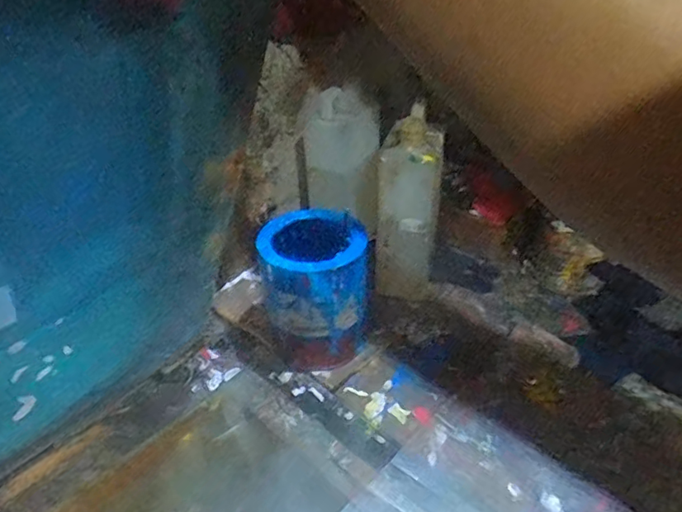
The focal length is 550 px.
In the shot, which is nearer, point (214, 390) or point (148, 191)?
point (148, 191)

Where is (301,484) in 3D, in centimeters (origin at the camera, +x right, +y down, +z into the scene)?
(-3.5, 20.6, 49.3)

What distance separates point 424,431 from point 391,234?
216 millimetres

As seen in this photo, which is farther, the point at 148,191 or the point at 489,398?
the point at 489,398

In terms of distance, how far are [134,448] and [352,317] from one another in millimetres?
248

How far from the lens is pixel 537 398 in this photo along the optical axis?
0.564 m

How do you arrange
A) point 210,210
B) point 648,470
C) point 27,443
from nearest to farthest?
point 210,210 → point 27,443 → point 648,470

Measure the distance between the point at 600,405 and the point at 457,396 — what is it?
0.142m

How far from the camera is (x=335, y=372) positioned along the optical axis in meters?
0.587

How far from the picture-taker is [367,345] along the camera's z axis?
61.4 cm

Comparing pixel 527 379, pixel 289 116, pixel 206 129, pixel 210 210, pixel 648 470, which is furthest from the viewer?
pixel 289 116

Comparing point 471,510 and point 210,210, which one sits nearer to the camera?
point 210,210

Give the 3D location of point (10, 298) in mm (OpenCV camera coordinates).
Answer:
(-173, 22, 287)

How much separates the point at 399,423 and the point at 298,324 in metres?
0.140

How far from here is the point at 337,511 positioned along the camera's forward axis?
18.60 inches

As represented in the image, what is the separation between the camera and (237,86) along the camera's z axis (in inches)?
11.34

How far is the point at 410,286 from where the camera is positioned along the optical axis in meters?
0.653

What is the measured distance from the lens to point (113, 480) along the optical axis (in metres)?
0.508

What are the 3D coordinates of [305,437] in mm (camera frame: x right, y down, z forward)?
(-35, 176, 531)

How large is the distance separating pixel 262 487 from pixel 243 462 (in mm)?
34

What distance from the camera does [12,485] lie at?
19.49 inches

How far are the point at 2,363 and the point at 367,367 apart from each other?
0.358 metres

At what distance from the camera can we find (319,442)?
52.7 cm
